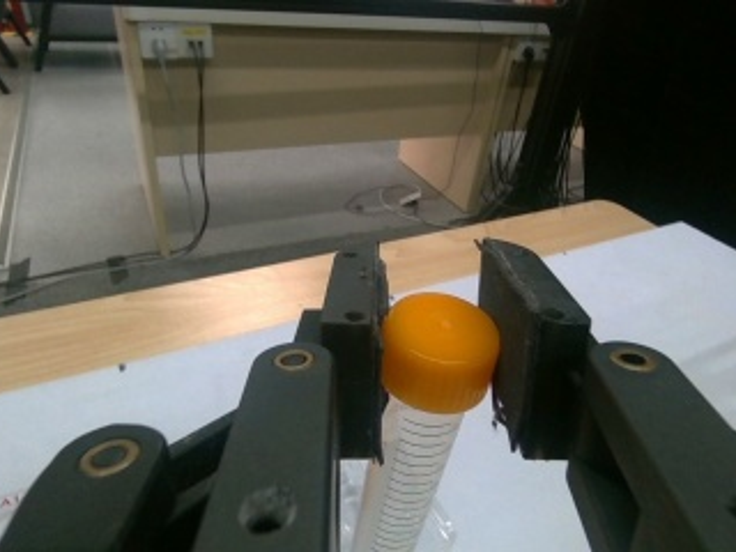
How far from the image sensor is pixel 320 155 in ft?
7.804

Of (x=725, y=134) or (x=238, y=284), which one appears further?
(x=725, y=134)

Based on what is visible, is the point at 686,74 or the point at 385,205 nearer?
the point at 686,74

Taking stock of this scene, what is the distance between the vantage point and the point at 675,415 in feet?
0.197

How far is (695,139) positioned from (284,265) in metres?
1.068

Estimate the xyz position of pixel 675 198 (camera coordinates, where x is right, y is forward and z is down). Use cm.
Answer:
(73.7, 117.5, -18.5)

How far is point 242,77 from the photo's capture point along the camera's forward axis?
136.5cm

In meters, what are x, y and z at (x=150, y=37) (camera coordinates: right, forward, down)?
(-0.534, 1.233, -0.586)

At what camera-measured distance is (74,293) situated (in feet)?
4.644

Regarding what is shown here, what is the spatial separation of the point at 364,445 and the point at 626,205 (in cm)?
145.4

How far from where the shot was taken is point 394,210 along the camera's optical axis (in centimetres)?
198.1

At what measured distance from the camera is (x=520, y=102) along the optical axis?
1763 millimetres

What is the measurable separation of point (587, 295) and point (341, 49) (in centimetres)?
122.7

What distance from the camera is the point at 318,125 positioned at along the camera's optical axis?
1529 millimetres

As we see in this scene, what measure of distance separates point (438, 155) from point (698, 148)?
1.083 meters

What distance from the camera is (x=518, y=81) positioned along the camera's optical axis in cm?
171.8

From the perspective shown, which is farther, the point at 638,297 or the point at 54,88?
the point at 54,88
